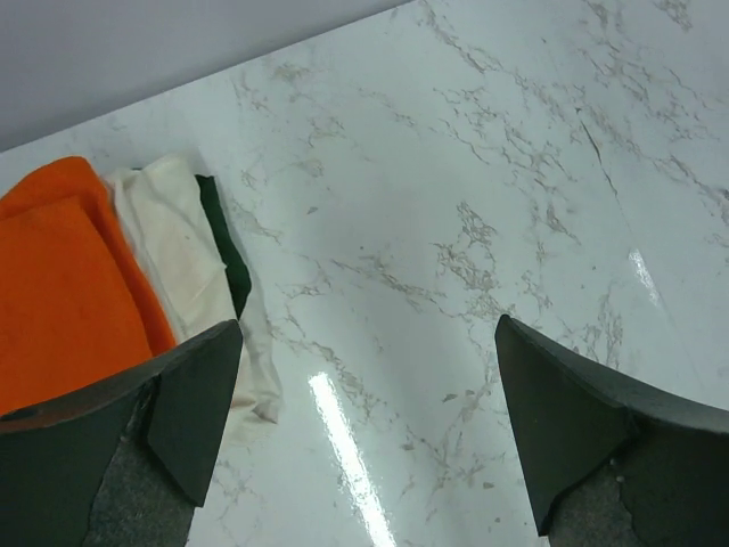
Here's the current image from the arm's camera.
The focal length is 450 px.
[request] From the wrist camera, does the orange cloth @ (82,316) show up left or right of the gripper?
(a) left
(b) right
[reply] a
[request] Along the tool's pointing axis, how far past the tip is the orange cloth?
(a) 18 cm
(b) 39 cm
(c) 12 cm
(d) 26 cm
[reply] c
